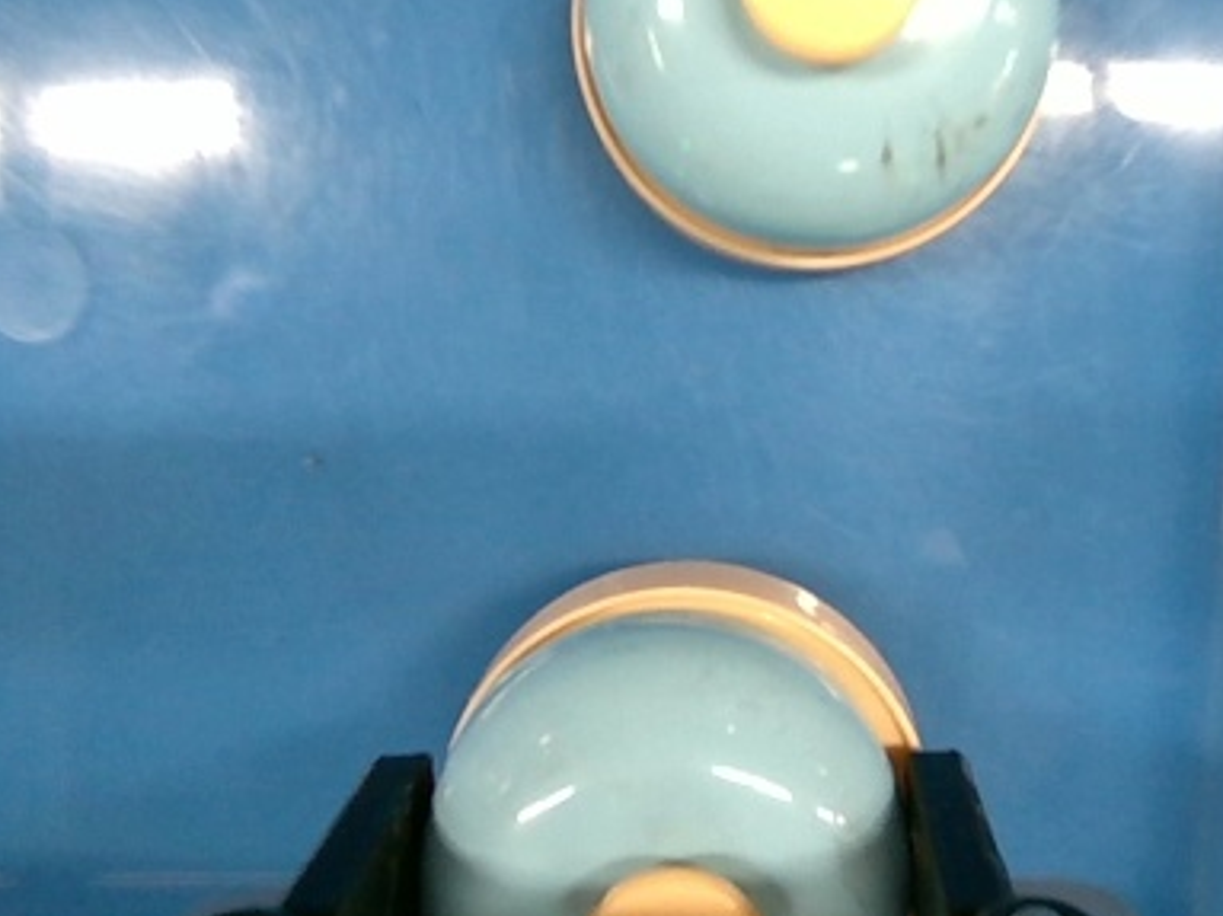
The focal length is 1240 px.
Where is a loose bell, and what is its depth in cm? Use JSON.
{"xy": [815, 14], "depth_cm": 13.1}
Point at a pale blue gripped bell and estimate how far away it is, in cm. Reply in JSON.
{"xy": [672, 847], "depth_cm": 12.7}
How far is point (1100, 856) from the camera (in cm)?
18.2
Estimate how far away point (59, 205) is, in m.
0.17
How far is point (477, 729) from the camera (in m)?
0.14
